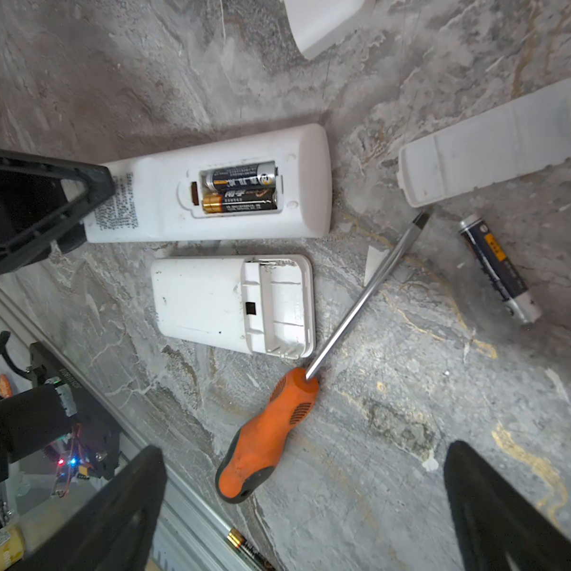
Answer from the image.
Reading the photo row by row from the top, which of the long remote located at (212, 182) or the short remote located at (231, 303) would you reach first? -> The long remote
Would a gripper entering from the left border of the photo reach the cover located at (494, 143) sooner than one entering from the right border? -> No
If the camera pans steadily, which direction, left or right, keeps the cover located at (494, 143) in view the longest? -> Right
